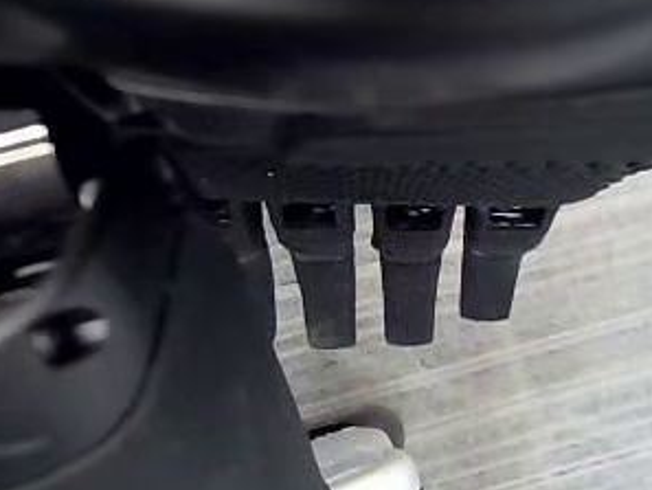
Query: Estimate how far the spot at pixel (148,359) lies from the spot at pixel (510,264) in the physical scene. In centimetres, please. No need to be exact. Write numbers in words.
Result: eleven centimetres
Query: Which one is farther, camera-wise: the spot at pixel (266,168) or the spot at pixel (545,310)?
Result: the spot at pixel (545,310)
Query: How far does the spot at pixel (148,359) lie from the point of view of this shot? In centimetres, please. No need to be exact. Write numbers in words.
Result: six centimetres
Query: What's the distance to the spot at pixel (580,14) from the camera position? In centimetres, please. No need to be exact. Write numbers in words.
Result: six centimetres
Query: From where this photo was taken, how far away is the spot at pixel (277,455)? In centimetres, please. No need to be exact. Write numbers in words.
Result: eight centimetres
